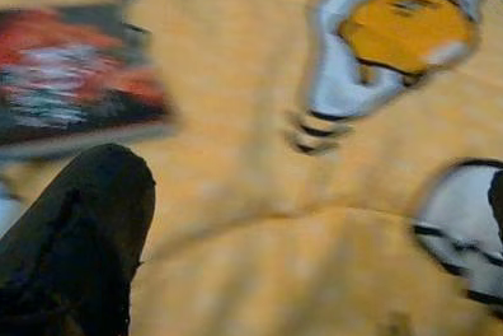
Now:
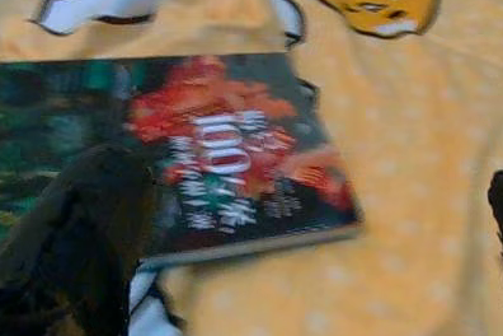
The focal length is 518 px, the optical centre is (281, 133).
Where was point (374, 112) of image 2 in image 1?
[192, 43]
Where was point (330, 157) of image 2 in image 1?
[149, 73]
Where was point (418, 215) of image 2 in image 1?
[221, 109]
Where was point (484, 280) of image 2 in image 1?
[269, 146]
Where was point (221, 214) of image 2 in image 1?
[55, 117]
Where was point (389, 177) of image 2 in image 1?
[200, 86]
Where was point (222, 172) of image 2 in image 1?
[54, 88]
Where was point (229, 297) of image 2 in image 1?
hidden
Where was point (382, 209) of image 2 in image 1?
[192, 107]
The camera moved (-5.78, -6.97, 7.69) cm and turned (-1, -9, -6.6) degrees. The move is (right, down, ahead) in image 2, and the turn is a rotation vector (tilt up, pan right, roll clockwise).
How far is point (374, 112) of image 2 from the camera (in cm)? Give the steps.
In image 1: (192, 43)
Lens distortion: small
With the camera's turn undone = (192, 43) rotated by (1, 9, 6.6) degrees = (285, 30)
Shift in x = 285 - 374 = -89 px
Pixels from centre = 285 - 281 = 4 px
Depth = (focal length · move right - pixels from centre · move ahead) / shift = (518 · (-5.78) - 4 · 7.69) / (-89) = (-2994.04 - 30.76) / (-89) = -3024.8 / (-89) = 34.0 cm
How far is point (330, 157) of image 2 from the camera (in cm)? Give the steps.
In image 1: (149, 73)
Lens distortion: small
With the camera's turn undone = (149, 73) rotated by (1, 9, 6.6) degrees = (241, 56)
Shift in y = 56 - 157 = -101 px
Pixels from centre = 56 - 133 = -77 px
Depth = (focal length · move down - pixels from centre · move ahead) / shift = (518 · (-6.97) - (-77) · 7.69) / (-101) = (-3610.46 - (-592.13)) / (-101) = -3018.33 / (-101) = 29.9 cm
